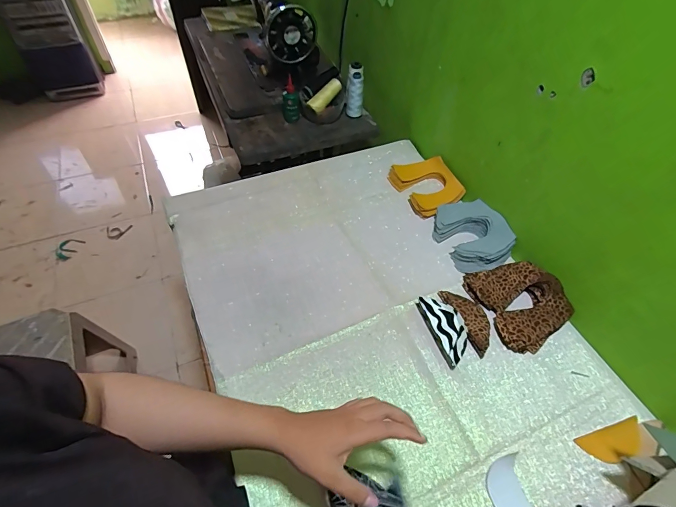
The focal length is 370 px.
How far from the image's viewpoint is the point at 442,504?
0.482 metres

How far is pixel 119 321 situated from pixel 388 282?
1.233m

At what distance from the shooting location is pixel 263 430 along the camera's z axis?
0.374m

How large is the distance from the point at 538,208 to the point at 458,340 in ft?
0.904

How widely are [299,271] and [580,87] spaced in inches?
20.49

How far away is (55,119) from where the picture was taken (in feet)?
6.461

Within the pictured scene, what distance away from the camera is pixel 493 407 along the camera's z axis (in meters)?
0.561

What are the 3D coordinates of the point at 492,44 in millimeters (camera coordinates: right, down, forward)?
(261, -352, 622)

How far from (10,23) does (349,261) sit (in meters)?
2.198

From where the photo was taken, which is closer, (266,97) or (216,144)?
(266,97)

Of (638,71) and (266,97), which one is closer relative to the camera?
(638,71)

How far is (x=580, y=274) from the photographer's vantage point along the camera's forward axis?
2.034ft

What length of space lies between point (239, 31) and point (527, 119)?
1042 millimetres

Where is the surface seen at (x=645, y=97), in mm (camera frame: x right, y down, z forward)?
(366, -185, 439)

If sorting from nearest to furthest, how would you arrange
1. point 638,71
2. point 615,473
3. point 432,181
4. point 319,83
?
point 638,71 → point 615,473 → point 432,181 → point 319,83

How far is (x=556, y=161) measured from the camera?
22.74 inches

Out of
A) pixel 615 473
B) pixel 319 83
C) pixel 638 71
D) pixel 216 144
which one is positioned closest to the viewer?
pixel 638 71

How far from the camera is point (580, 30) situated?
18.91 inches

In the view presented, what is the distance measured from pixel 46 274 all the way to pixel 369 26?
4.985 feet

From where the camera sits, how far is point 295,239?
74.8cm

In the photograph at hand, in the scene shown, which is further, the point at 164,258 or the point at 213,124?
the point at 213,124

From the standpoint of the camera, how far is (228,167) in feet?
5.713

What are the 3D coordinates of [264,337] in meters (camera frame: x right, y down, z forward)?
(-0.123, 0.140, 0.616)
